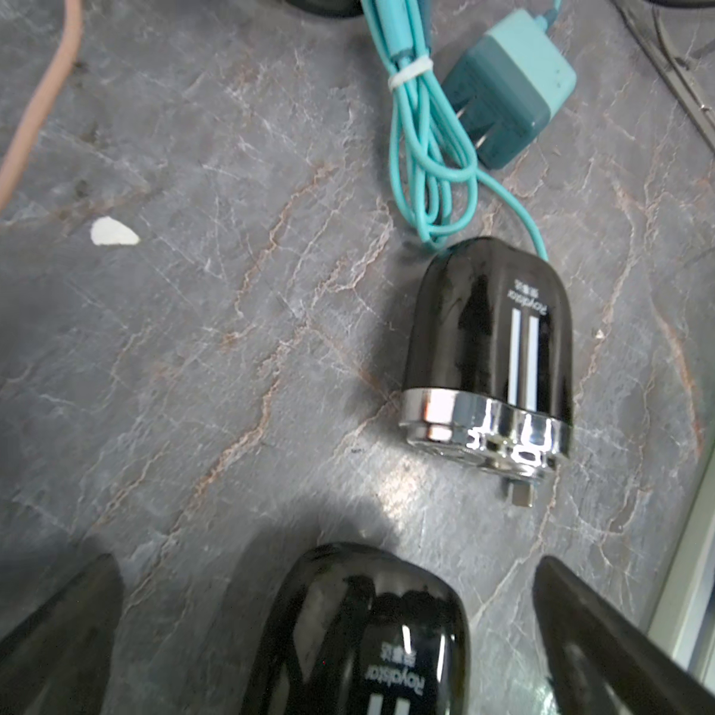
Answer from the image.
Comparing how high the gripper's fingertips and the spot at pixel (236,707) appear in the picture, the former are higher.
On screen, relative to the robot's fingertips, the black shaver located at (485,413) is higher.
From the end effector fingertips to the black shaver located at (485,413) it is 2.2 inches.
